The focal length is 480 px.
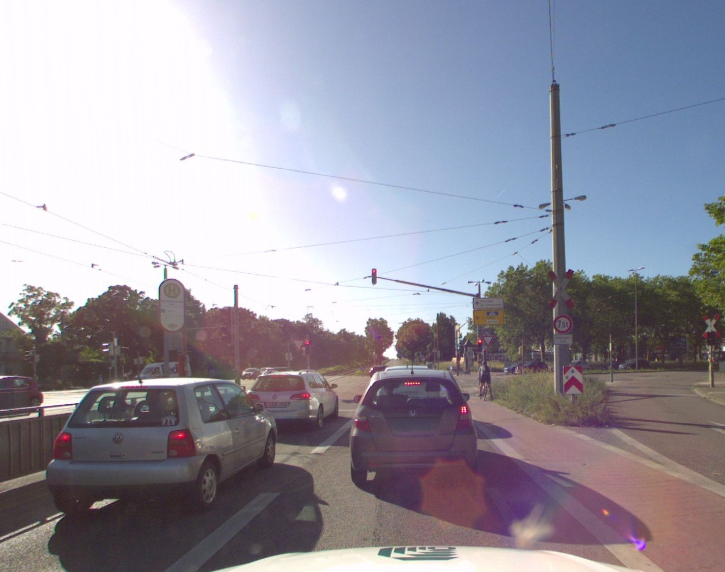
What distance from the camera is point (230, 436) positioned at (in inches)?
225

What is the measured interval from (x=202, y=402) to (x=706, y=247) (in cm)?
2319

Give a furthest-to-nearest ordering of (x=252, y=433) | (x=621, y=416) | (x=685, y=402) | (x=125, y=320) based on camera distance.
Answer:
(x=125, y=320), (x=685, y=402), (x=621, y=416), (x=252, y=433)

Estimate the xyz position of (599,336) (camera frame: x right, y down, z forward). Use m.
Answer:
(38.78, 7.92, 73.57)

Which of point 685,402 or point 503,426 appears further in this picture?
point 685,402

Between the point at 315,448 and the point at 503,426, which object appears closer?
the point at 315,448

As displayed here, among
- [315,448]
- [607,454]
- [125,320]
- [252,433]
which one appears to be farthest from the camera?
[125,320]

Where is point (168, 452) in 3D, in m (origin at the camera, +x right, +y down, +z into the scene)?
(-1.97, 1.70, 4.90)

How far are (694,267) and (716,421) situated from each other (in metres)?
43.2

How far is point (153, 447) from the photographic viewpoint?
4959 millimetres

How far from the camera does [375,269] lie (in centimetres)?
2754

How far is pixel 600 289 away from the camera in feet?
248

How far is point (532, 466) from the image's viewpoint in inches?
262

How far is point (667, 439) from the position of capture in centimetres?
872

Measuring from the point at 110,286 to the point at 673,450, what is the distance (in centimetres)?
7433

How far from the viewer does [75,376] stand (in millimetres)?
66991

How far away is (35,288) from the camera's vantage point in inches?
2699

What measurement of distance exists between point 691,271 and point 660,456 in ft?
160

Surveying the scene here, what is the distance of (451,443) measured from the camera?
5.63 metres

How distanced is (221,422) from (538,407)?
10480 mm

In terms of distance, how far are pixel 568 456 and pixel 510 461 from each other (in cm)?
110

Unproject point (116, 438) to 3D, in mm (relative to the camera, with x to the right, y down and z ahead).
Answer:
(-2507, 1573, 5006)

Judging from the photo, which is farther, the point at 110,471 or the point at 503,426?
the point at 503,426
